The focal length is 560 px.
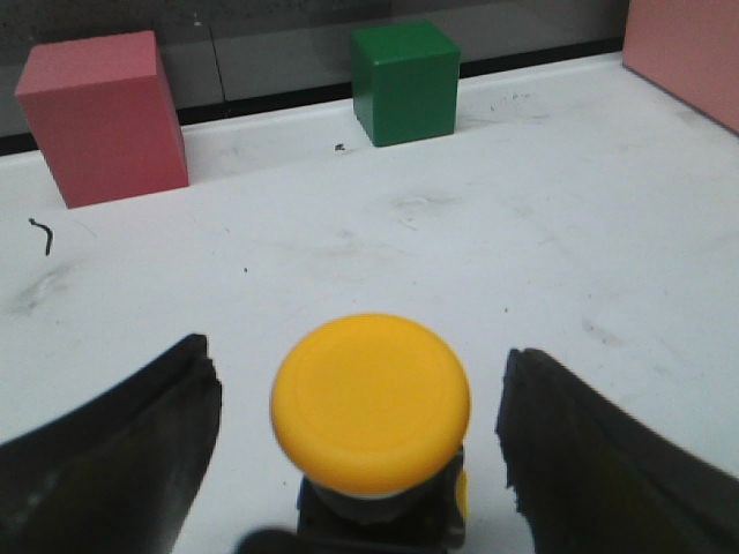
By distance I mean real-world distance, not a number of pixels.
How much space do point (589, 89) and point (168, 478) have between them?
355mm

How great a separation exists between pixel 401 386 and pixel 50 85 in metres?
0.230

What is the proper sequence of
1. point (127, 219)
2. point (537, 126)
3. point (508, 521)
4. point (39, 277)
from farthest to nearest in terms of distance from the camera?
1. point (537, 126)
2. point (127, 219)
3. point (39, 277)
4. point (508, 521)

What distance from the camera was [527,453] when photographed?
10.2cm

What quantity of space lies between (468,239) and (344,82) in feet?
0.549

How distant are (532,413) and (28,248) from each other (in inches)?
9.86

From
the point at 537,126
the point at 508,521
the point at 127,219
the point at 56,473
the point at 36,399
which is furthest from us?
the point at 537,126

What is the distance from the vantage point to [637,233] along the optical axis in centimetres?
25.8

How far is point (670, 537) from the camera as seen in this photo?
66 mm

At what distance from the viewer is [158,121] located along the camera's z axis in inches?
10.73

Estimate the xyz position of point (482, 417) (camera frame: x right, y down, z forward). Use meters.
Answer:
(0.037, 0.055, 0.188)

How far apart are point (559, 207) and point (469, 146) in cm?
7.0

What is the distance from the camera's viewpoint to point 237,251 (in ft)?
0.847

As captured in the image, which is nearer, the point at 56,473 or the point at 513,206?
the point at 56,473

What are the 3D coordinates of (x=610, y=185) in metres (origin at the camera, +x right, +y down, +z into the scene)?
(0.121, -0.033, 0.287)

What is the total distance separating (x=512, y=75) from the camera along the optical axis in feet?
1.270

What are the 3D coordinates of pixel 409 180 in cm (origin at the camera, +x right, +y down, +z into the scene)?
(2.1, -3.7, 29.7)

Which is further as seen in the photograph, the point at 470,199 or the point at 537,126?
the point at 537,126

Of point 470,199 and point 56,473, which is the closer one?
point 56,473

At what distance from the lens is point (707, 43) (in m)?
0.314

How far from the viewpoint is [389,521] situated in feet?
0.388

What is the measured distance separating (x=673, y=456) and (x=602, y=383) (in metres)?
0.128

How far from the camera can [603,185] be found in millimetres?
288
